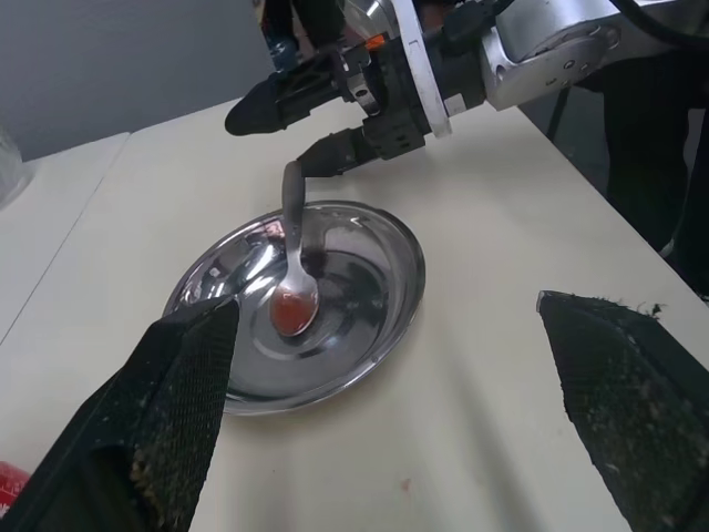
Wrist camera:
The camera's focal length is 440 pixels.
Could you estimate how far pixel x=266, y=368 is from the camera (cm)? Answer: 21.5 centimeters
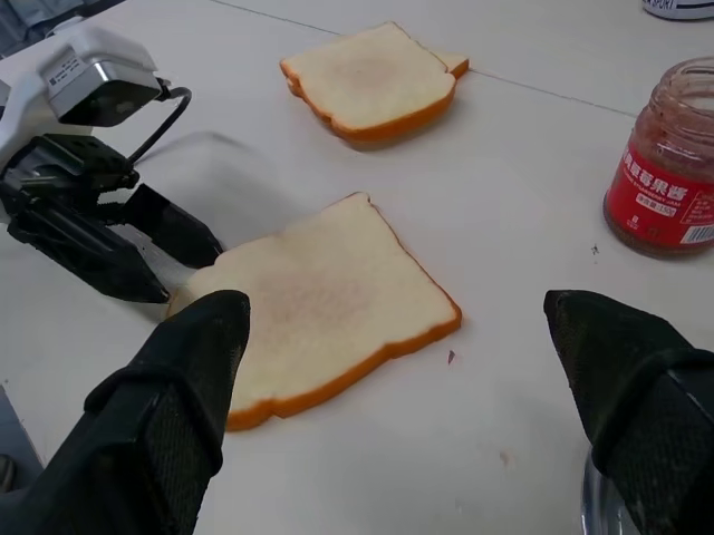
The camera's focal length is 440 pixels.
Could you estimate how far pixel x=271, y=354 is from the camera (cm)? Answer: 22.6 centimeters
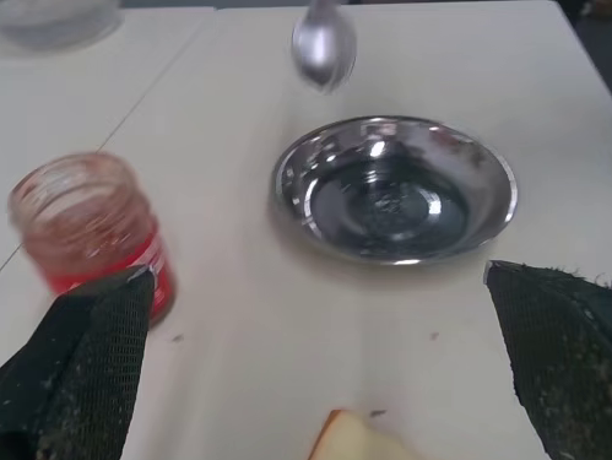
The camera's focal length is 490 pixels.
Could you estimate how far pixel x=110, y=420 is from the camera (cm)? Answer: 7.2 centimeters
